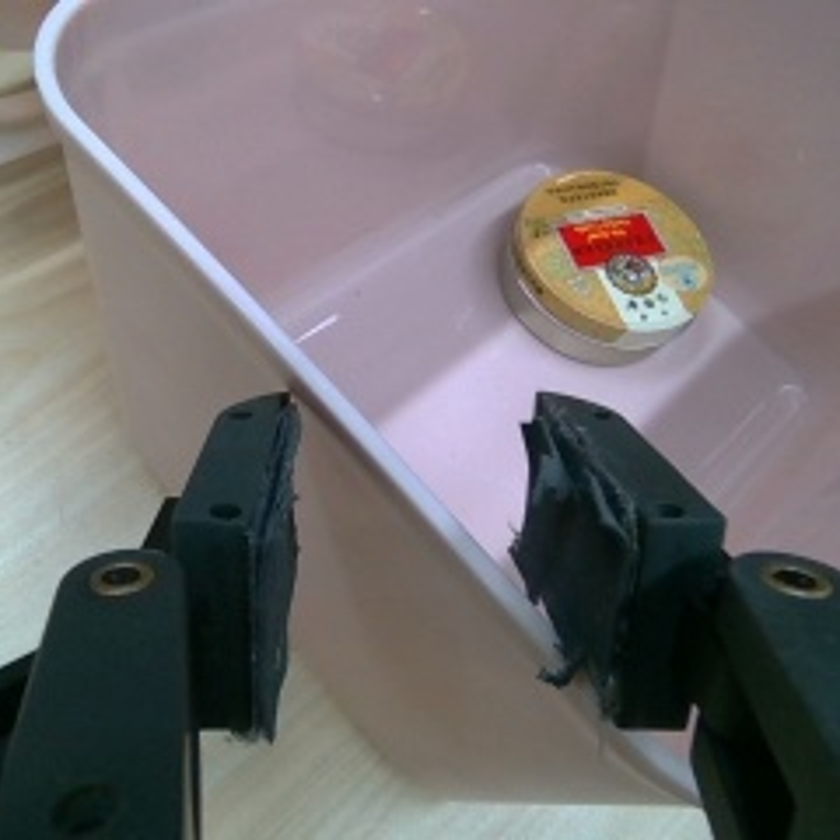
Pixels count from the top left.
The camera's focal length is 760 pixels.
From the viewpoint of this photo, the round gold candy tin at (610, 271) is 25.3 centimetres away.
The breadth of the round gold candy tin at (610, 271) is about 6.6 centimetres.
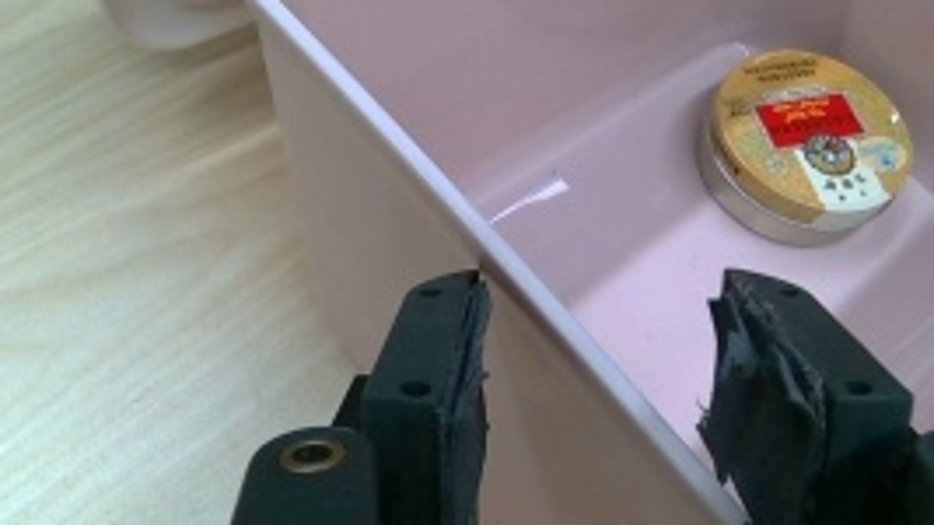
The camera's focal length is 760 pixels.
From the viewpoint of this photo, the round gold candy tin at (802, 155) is 25.0 centimetres away.
